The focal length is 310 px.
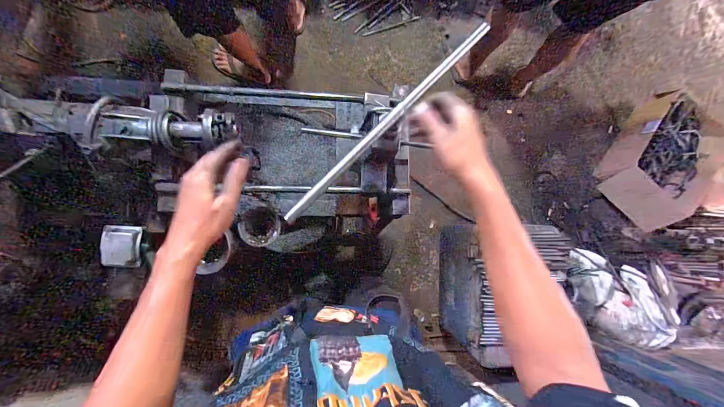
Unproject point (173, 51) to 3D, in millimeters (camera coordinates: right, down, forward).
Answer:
(-876, -707, 1434)

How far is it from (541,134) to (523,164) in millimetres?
176

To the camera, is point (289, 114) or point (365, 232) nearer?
point (365, 232)

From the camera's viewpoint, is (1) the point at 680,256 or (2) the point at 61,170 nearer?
(2) the point at 61,170

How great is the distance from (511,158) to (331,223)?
122.1 cm

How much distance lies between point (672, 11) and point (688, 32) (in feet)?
0.569

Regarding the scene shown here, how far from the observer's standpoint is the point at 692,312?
5.789 feet

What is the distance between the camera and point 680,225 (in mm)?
1580

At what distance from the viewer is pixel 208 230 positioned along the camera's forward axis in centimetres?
36.3

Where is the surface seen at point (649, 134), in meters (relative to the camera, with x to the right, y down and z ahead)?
(1.400, -0.335, 1.504)

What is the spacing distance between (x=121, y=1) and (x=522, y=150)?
6.380 feet

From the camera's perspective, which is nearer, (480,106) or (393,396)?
(393,396)

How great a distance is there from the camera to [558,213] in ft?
4.983

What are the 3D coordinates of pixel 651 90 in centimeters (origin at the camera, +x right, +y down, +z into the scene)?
(158.1, -61.6, 168.8)

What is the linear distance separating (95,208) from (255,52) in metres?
0.979

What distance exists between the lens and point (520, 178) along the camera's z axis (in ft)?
5.226

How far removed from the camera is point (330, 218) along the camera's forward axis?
2.434ft

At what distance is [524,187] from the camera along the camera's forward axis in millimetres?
1592

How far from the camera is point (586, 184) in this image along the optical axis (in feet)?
5.136

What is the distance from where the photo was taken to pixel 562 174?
1.568 meters

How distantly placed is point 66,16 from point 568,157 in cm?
233.2

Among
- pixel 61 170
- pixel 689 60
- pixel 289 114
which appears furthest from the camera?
pixel 689 60

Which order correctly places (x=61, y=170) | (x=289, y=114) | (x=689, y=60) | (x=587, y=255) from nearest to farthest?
1. (x=61, y=170)
2. (x=289, y=114)
3. (x=587, y=255)
4. (x=689, y=60)
